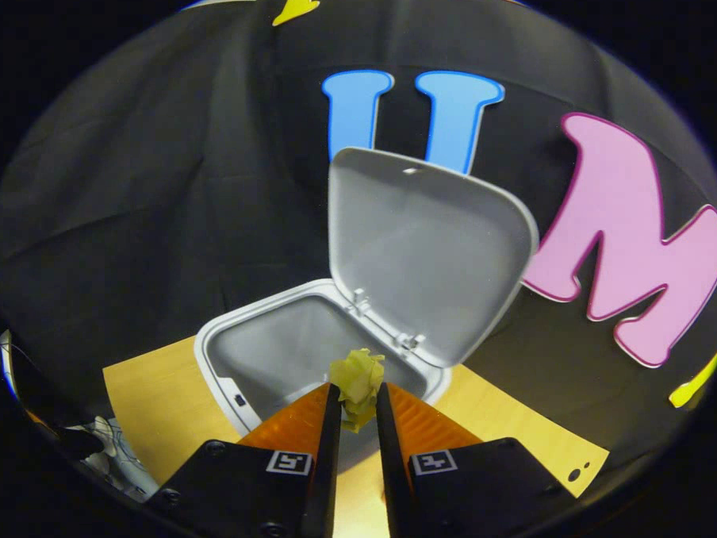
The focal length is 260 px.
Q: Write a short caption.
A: A gripper holding a crumpled yellowish piece above an open lidded bin.
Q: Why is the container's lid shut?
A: The lid isn't shut; it is standing open.
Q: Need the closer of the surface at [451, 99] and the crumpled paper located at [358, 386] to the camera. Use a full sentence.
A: Between the crumpled paper located at [358, 386] and the surface at [451, 99], the nearer to the camera turns out to be the crumpled paper located at [358, 386].
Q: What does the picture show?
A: A gripper with orange fingers holds a crumpled yellowish item over an open grey container on a wooden surface, with large colourful letters on a black cloth behind it.
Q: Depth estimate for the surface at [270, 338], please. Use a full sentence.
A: The z-distance from the camera to the surface at [270, 338] is 29.8 cm.
